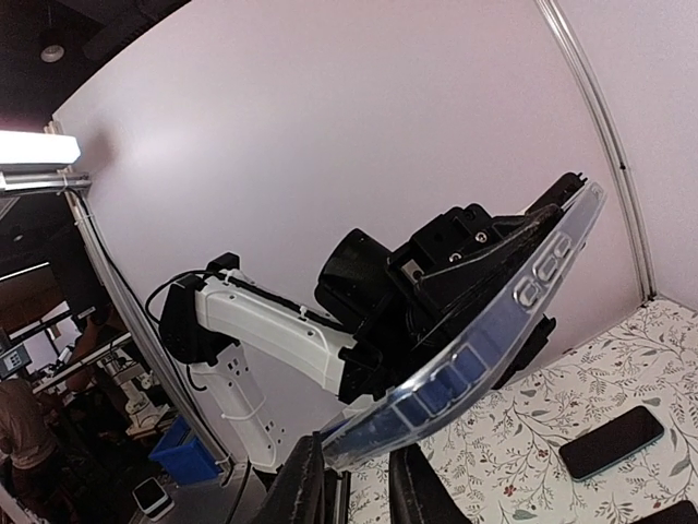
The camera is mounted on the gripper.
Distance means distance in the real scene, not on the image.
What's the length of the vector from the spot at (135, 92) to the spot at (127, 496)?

3.169 m.

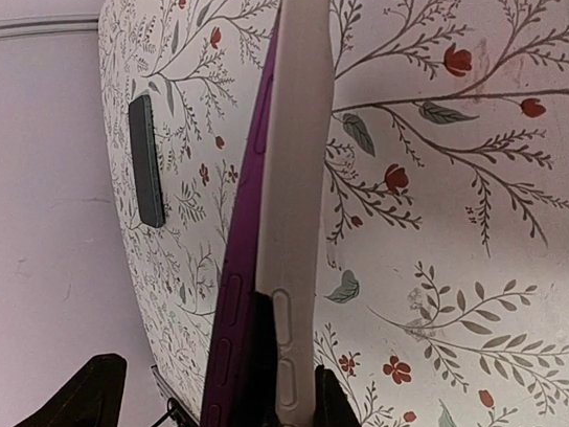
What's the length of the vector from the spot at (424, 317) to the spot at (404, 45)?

0.112 m.

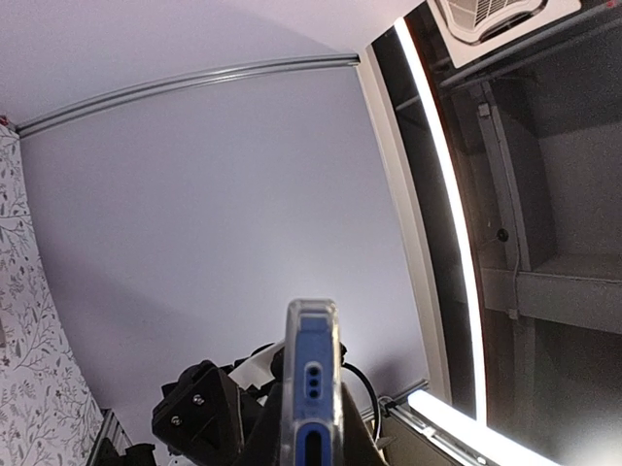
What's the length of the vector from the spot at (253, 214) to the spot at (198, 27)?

0.450 m.

